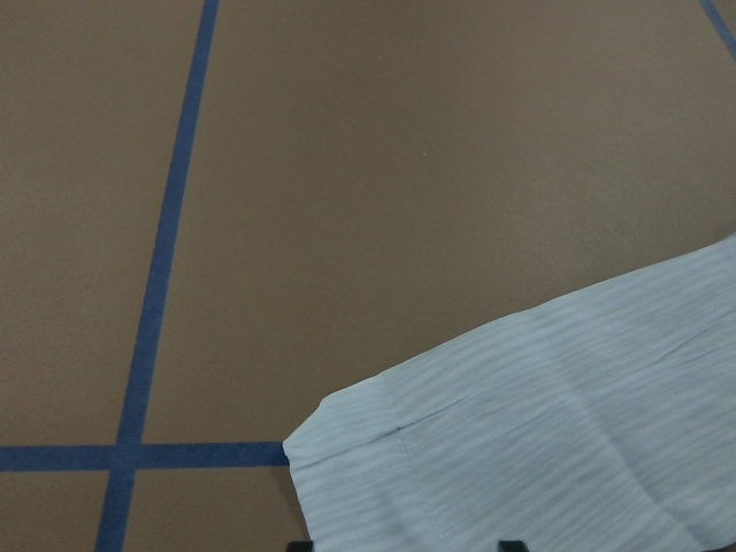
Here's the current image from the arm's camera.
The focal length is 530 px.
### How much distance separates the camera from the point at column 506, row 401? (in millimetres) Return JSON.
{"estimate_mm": 242}

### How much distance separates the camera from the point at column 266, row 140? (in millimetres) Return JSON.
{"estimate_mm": 308}

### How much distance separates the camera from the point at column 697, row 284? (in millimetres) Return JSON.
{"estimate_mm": 288}

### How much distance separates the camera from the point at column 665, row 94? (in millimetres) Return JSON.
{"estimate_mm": 371}

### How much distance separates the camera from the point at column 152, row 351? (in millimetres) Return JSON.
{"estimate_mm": 238}

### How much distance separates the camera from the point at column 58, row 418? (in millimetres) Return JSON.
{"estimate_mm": 220}

